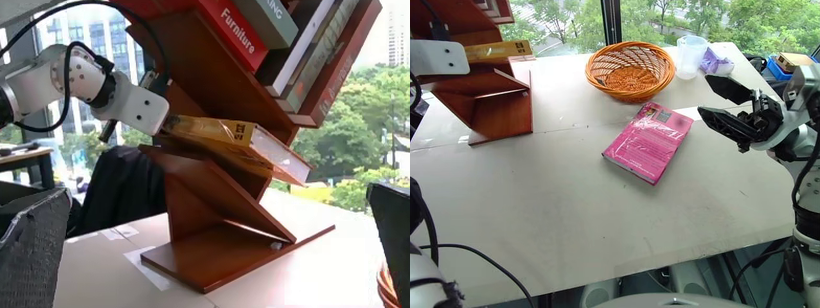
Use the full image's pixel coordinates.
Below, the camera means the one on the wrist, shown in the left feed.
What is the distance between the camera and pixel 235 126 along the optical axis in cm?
41.7

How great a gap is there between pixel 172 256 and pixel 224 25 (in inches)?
12.95

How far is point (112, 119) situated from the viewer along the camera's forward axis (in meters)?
0.47

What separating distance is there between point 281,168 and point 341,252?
208mm

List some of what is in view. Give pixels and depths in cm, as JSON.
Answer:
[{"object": "book", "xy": [212, 131], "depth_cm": 44.0}]

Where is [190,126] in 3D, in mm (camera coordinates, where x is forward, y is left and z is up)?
(474, 18, 32)

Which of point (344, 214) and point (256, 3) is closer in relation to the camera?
point (256, 3)

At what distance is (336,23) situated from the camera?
479 mm

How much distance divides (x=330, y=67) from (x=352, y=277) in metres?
0.26

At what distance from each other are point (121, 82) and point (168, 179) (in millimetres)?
194

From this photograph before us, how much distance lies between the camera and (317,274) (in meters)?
0.52

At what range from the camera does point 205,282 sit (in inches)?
19.95

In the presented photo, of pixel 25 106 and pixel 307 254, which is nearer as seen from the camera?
pixel 25 106

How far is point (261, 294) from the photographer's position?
0.49 meters

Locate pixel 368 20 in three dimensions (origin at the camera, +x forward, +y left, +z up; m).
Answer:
(0.484, -0.189, 0.155)

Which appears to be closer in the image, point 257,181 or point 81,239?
point 257,181

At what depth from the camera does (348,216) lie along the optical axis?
27.67 inches

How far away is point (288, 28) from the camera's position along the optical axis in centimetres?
44.5
